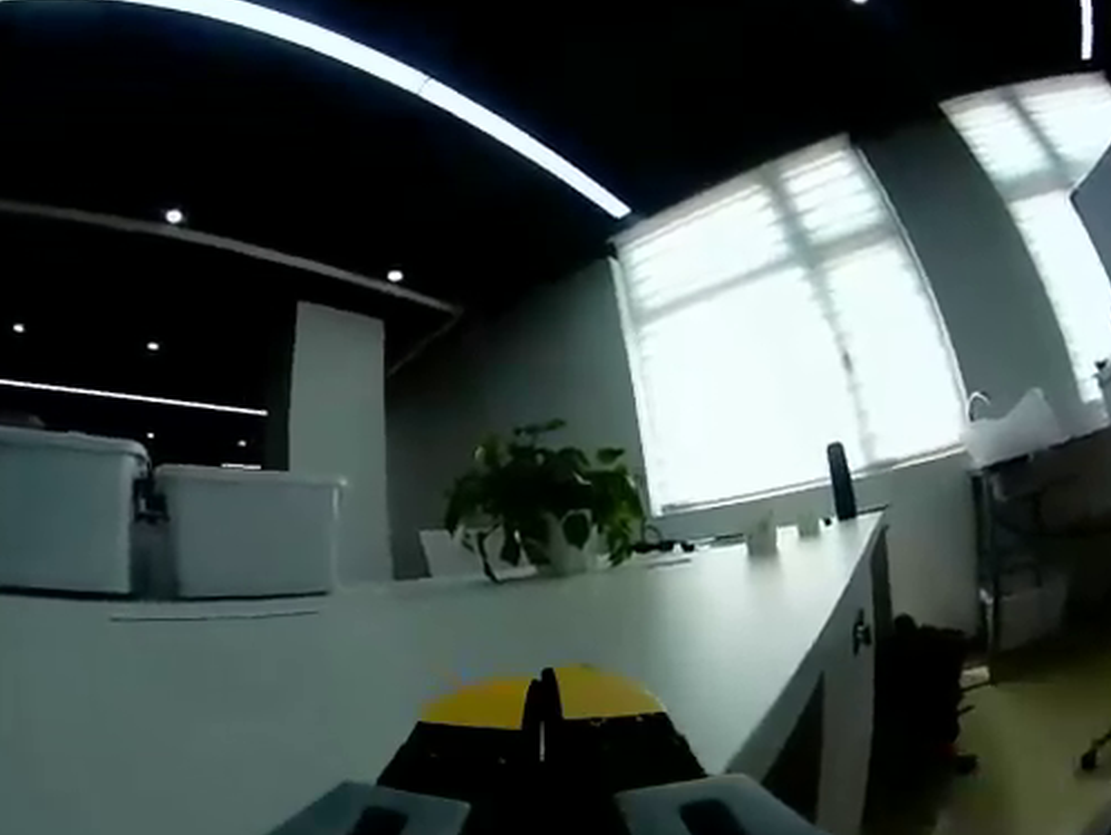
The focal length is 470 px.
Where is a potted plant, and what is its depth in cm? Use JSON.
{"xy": [556, 501], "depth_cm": 88.9}
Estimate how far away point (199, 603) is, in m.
0.585
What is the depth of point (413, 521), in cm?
359.8
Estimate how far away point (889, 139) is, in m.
1.642
